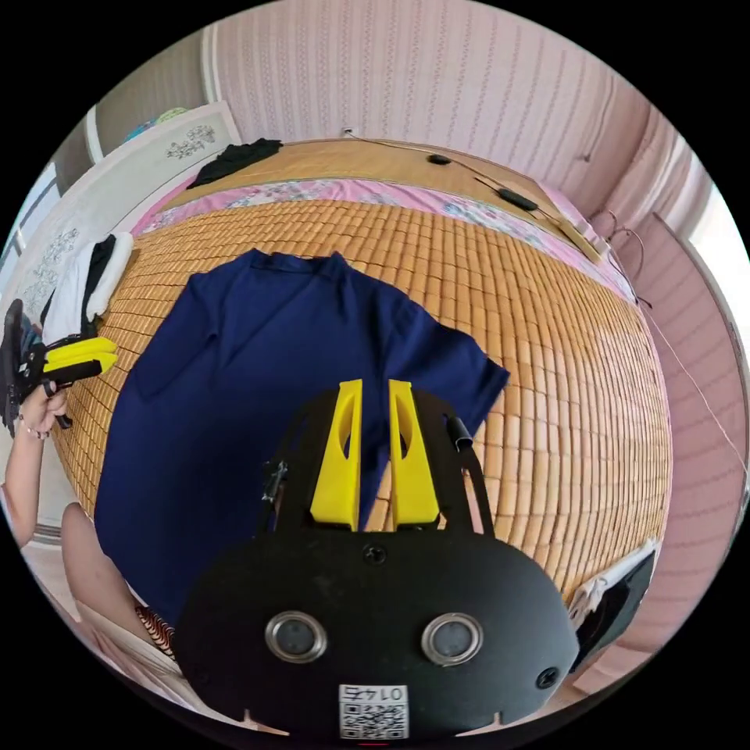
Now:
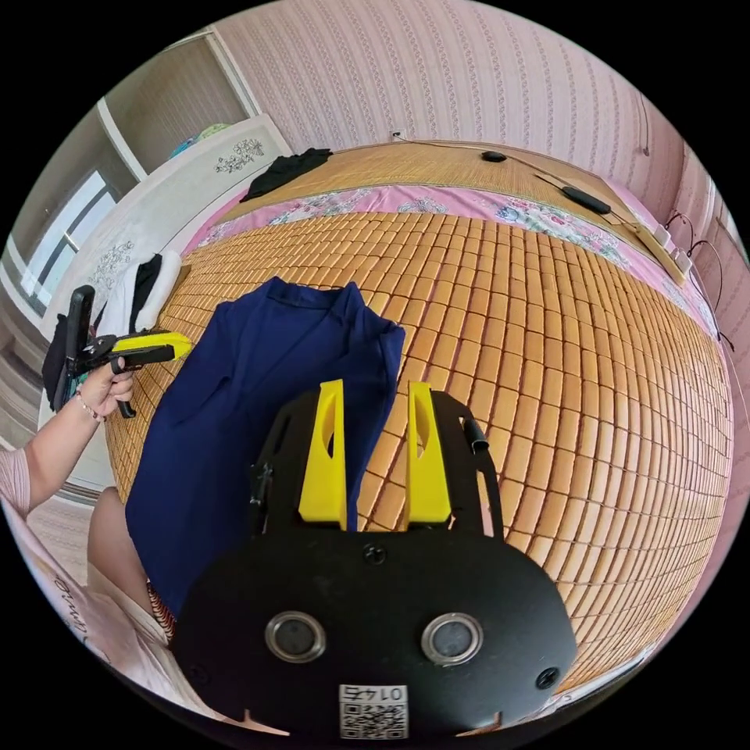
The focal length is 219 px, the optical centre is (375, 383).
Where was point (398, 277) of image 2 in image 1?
[371, 251]
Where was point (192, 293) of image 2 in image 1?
[148, 273]
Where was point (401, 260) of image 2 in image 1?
[371, 239]
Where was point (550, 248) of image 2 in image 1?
[484, 236]
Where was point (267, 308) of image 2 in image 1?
[250, 274]
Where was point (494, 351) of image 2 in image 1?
[451, 301]
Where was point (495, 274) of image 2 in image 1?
[445, 253]
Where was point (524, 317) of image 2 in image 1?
[469, 281]
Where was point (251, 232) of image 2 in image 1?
[208, 214]
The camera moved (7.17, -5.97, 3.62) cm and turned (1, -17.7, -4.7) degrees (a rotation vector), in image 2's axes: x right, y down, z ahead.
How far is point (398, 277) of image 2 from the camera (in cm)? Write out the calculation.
Same point in image 1: (371, 251)
Lens distortion: too large to triangulate
Estimated depth ≈ 25.0 cm
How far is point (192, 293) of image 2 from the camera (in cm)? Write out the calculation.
Same point in image 1: (148, 273)
Lens distortion: too large to triangulate
Estimated depth ≈ 41.0 cm
